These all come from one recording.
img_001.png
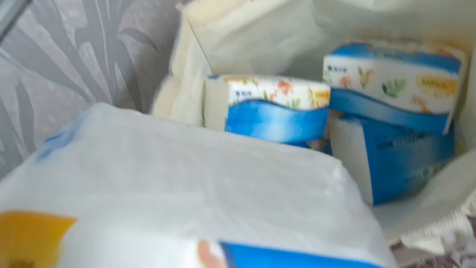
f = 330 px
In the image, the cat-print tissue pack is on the right.
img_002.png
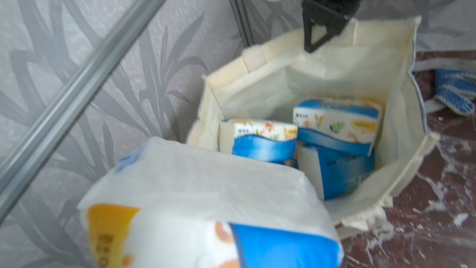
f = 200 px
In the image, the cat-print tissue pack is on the right.
